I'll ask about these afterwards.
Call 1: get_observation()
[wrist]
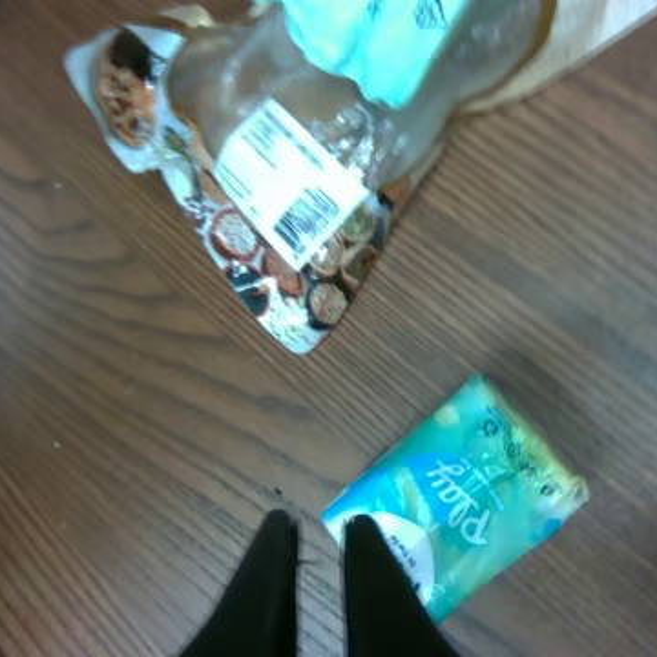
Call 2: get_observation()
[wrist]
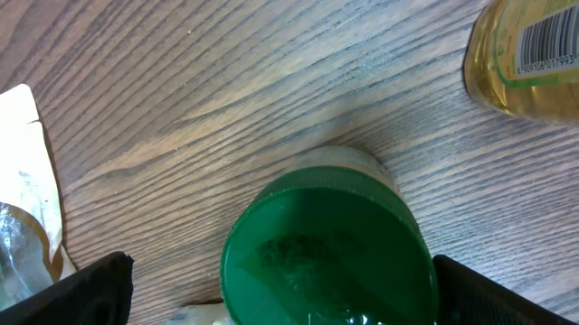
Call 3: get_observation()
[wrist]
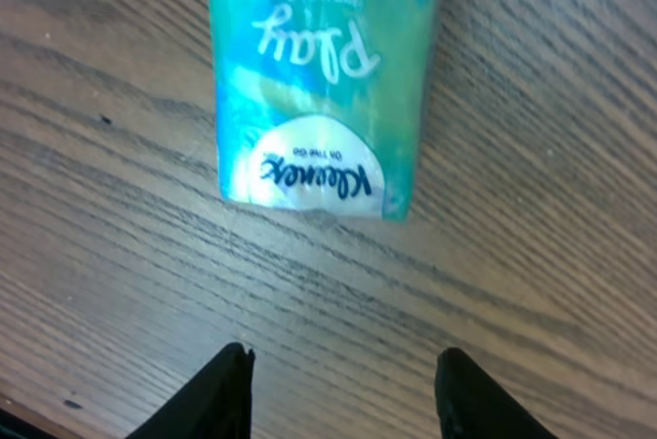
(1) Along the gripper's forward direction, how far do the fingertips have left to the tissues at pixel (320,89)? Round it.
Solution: around 3 centimetres
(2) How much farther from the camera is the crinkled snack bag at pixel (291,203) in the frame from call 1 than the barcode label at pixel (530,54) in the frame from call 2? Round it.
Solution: 12 centimetres
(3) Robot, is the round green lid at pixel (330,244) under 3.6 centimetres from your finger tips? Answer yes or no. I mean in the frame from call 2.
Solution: yes
